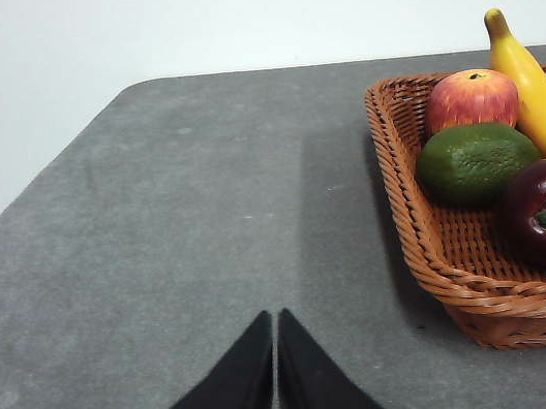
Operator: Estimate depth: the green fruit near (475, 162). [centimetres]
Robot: 30.7 centimetres.
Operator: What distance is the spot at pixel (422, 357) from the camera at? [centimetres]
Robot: 24.6 centimetres.
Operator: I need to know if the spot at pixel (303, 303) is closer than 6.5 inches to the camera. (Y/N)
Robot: N.
